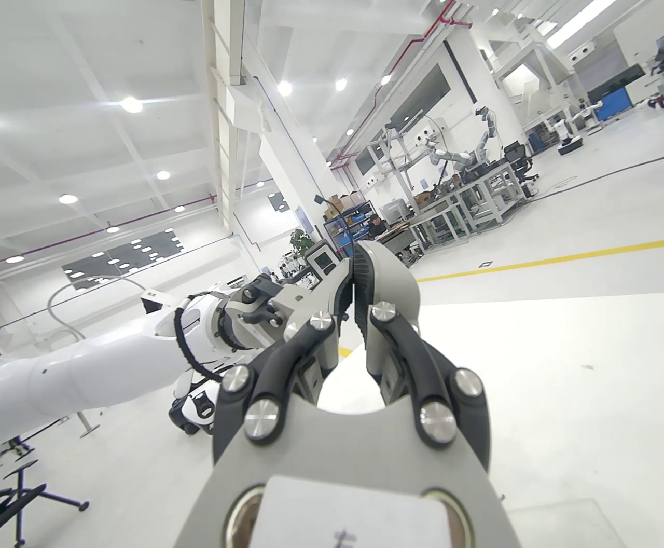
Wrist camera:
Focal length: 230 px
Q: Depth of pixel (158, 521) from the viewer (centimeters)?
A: Looks like 143.8 centimeters.
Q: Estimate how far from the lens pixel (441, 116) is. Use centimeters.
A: Roughly 512.5 centimeters from the viewpoint.
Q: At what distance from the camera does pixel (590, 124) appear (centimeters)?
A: It's roughly 498.1 centimeters from the lens.
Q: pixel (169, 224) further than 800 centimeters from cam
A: no
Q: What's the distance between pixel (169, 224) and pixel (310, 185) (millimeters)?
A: My estimate is 4290 millimeters.
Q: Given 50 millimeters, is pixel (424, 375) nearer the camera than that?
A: no
